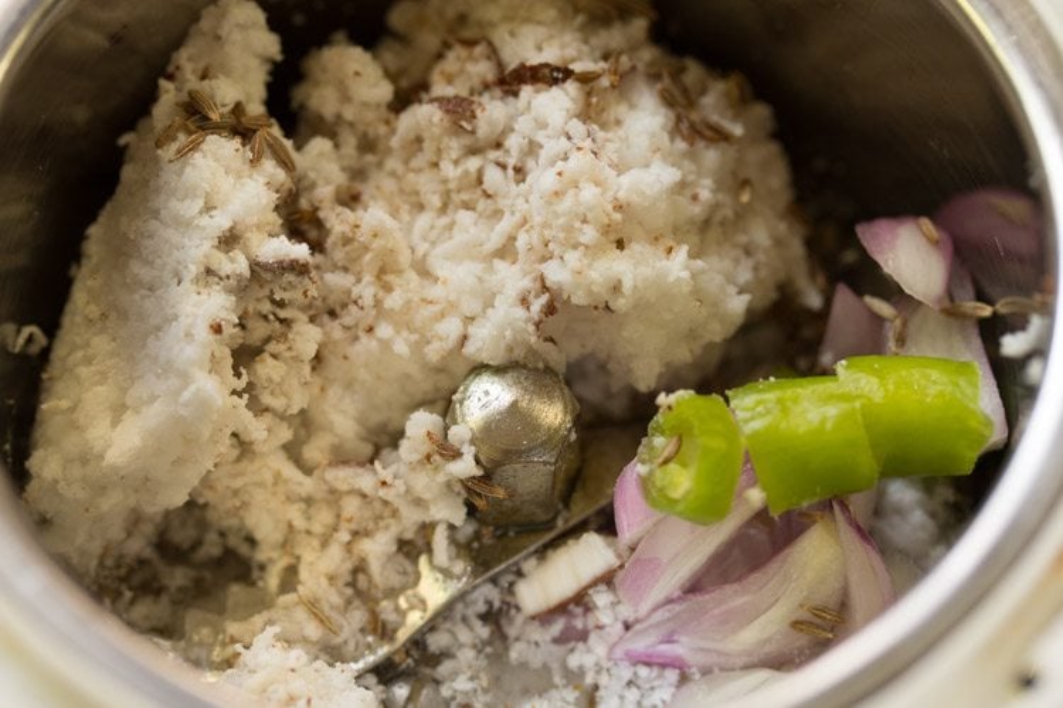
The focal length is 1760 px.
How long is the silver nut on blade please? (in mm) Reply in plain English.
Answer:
That's around 14 millimetres.
